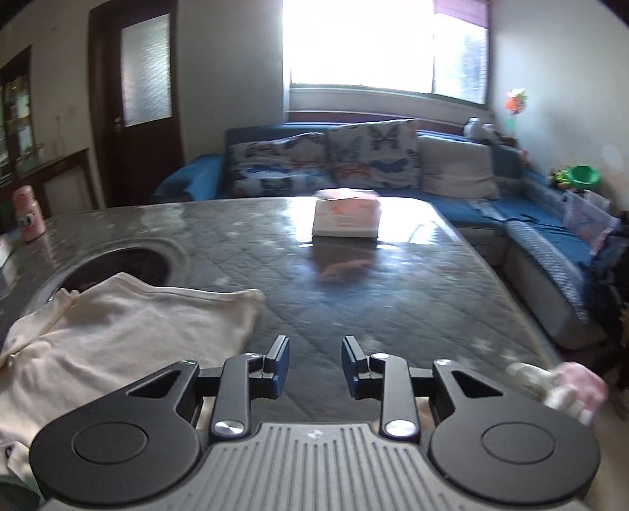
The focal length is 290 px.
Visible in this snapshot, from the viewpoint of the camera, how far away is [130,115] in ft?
6.430

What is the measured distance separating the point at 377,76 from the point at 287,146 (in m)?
1.427

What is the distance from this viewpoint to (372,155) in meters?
1.780

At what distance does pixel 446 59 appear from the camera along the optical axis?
215.2cm

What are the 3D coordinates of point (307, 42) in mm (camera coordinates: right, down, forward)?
(-66, -2128, 2085)

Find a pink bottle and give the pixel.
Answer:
(26,214)

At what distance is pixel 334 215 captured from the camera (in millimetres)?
471

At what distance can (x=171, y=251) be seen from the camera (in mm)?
456

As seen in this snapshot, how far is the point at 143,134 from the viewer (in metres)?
1.977

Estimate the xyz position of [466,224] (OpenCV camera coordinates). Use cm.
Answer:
(84.6, -26.7, 145.7)

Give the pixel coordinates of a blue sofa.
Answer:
(440, 207)

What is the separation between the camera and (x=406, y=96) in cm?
227.8

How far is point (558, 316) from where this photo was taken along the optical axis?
3.415 ft

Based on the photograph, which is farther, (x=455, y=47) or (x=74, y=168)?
(x=455, y=47)

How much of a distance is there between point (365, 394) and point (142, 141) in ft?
8.832

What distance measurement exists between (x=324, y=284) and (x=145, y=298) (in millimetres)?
244

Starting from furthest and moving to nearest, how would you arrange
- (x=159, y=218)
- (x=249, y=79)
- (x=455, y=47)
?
(x=455, y=47) > (x=249, y=79) > (x=159, y=218)

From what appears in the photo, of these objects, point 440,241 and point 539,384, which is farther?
point 440,241

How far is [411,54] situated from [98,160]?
306.5cm
